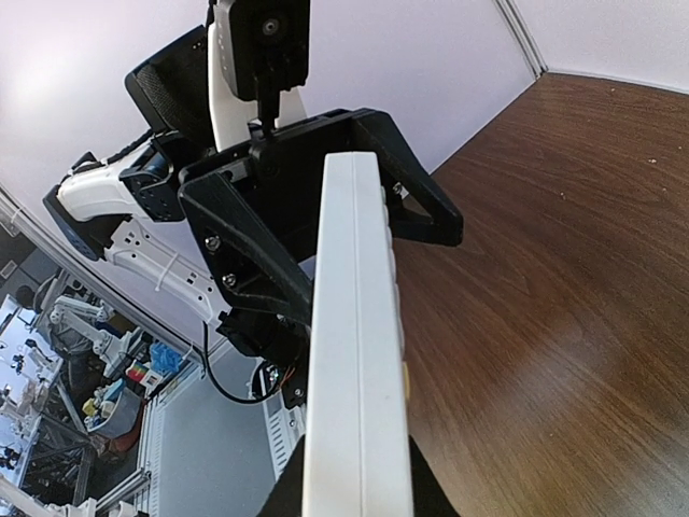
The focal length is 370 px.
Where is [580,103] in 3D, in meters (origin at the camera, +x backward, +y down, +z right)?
(-0.512, -0.266, 0.404)

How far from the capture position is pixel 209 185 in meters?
0.139

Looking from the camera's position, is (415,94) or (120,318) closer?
(415,94)

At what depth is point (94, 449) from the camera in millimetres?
2482

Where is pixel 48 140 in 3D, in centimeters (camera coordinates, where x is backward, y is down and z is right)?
(-48.0, -20.9, -54.3)

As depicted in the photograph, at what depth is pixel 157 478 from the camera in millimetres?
589

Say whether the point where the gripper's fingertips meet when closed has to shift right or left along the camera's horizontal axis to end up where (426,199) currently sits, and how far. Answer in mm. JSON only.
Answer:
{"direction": "right", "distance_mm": 30}

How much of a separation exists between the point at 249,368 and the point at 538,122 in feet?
2.261

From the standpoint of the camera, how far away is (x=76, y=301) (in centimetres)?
107.0

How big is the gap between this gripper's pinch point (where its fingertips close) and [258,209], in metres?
0.120

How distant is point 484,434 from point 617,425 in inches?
5.09

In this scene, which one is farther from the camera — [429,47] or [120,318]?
[120,318]

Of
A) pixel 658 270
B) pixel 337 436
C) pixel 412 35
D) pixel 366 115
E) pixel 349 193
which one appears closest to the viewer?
pixel 337 436

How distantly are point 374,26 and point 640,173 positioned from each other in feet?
1.652

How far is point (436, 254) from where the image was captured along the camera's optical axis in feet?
1.725

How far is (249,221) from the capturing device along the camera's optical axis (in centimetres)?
13.0

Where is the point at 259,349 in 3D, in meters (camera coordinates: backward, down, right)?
(-0.514, 0.137, -0.132)

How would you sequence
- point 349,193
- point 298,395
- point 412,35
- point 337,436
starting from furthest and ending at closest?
1. point 412,35
2. point 298,395
3. point 349,193
4. point 337,436

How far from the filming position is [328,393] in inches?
2.62

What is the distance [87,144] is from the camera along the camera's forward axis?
511 mm

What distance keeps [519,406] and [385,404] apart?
1.022ft

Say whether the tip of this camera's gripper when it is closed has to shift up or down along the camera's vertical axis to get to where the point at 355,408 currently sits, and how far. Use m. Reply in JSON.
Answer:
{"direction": "up", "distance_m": 0.026}

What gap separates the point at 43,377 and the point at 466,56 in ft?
12.407

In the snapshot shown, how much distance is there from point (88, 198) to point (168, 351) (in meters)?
0.614

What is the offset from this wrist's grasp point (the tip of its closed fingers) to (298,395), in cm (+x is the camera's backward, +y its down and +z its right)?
(-40.4, 14.6, -7.5)

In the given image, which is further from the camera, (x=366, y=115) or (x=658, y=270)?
(x=658, y=270)

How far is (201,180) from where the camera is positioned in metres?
0.140
